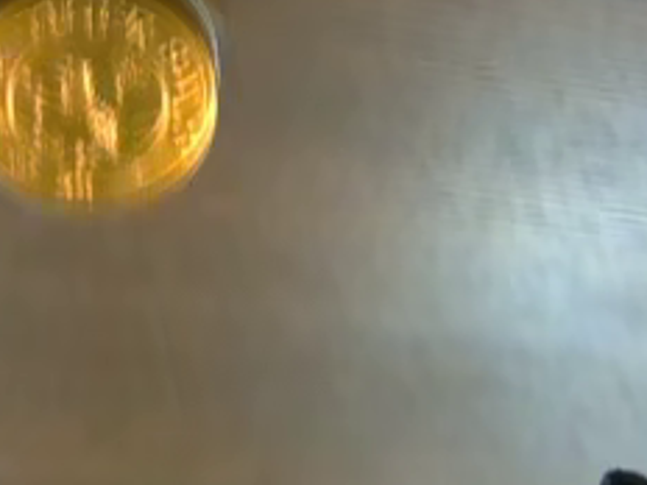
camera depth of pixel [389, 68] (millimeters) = 195
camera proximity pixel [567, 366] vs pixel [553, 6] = pixel [553, 6]
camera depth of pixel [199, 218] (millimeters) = 211
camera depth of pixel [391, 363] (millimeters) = 252
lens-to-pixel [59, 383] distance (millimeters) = 237
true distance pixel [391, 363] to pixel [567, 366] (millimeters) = 49
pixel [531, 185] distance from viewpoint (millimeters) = 222
